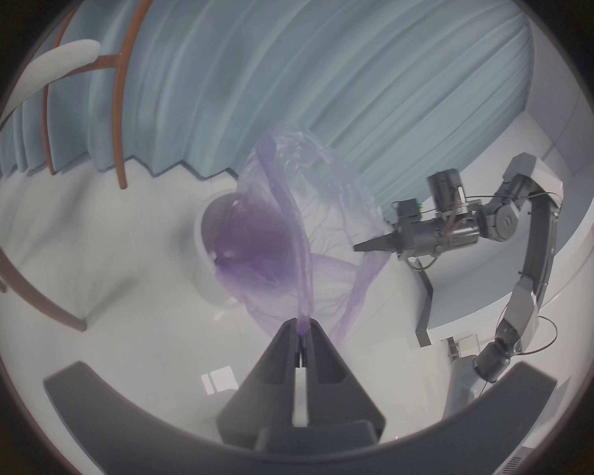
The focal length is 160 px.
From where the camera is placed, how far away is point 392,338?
71.3 centimetres

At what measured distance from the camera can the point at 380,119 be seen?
1.841 ft

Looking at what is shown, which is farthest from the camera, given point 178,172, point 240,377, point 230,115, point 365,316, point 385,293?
point 385,293

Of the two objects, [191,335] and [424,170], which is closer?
[191,335]

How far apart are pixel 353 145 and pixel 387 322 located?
3.061 feet

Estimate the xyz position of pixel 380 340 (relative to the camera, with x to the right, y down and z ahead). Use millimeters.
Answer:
(405, 497, 649)

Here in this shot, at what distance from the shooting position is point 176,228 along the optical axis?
407 mm

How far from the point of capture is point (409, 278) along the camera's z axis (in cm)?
133.1

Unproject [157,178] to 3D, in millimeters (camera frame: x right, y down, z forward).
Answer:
(-490, -209, 433)

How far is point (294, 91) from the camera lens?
1.297 feet

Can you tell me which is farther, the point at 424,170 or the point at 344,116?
the point at 424,170

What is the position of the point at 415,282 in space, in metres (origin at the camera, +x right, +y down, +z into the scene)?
(1.231, 0.460, 1.409)

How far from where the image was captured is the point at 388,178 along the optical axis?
3.238 ft

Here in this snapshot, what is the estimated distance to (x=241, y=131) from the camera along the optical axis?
0.51 m

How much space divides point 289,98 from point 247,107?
13.9 centimetres

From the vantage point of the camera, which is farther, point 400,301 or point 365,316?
point 400,301

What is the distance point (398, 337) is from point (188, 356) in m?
1.02

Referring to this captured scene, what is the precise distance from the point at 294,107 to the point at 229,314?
25.33 inches

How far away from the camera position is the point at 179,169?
512mm

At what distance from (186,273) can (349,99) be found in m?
0.78

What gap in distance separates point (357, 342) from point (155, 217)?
2.759 ft

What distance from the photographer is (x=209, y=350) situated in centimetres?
28.2

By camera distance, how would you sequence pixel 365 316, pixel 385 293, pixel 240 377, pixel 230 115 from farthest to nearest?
pixel 385 293 → pixel 365 316 → pixel 230 115 → pixel 240 377
